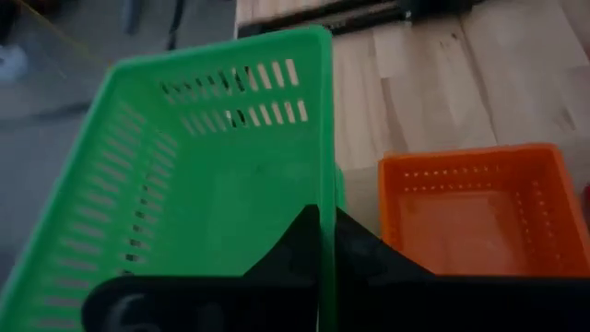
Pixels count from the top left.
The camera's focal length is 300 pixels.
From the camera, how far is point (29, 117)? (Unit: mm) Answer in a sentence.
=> The z-distance from the camera to point (29, 117) is 2315 mm.
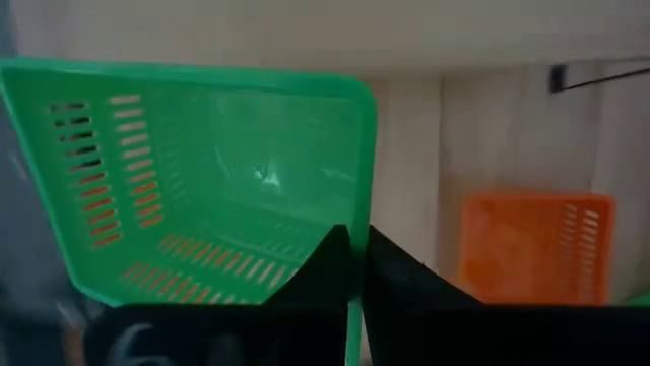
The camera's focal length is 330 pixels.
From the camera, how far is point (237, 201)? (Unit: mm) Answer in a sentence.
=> The z-distance from the camera to point (237, 201) is 204 mm.
